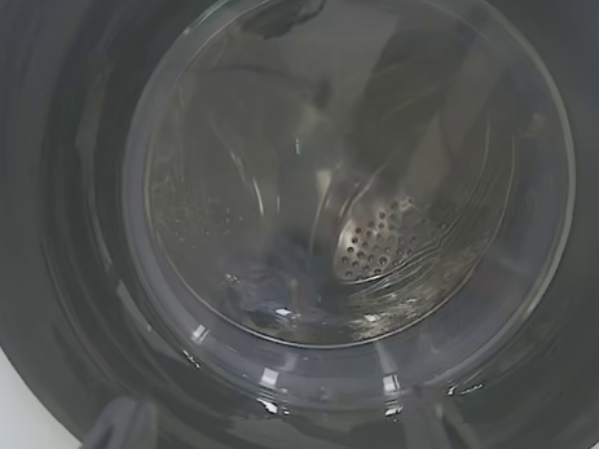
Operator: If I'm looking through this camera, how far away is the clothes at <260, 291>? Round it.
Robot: Approx. 42 cm
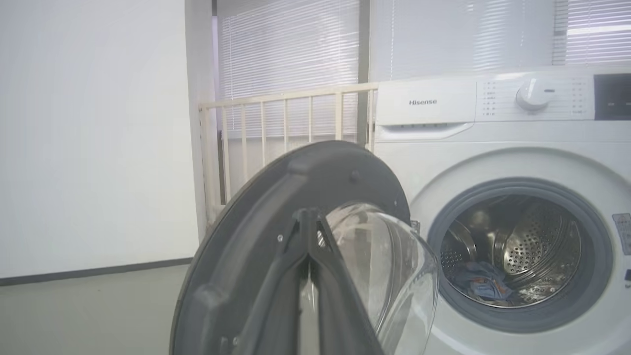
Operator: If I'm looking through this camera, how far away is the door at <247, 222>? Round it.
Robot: Approx. 21 cm
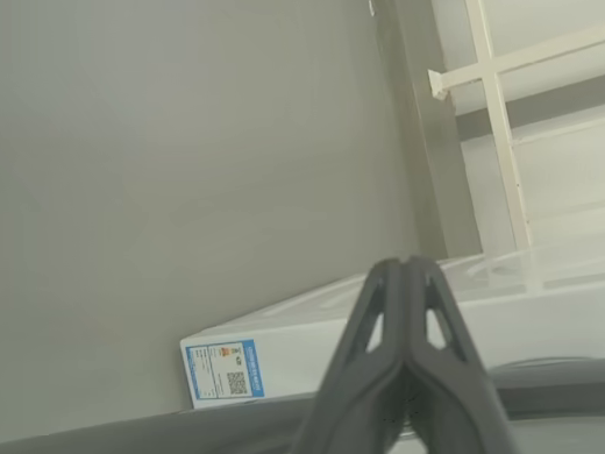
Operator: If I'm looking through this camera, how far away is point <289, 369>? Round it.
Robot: Approx. 61 cm
